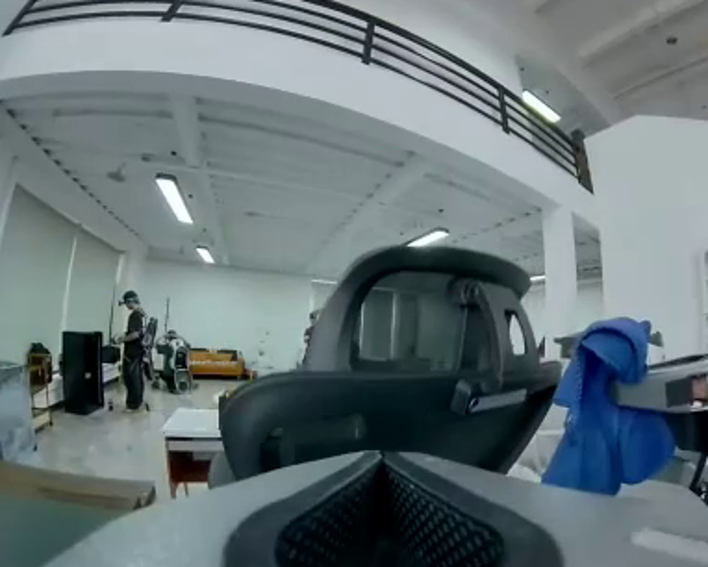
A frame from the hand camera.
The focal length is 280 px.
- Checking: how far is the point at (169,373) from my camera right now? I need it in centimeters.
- around 424.5 centimeters
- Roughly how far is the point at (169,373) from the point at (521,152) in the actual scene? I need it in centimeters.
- around 582.9 centimeters
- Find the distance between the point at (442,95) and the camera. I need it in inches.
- around 87.6 inches
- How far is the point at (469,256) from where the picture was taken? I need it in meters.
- around 0.289 meters
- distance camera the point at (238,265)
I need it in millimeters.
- around 5359 millimeters
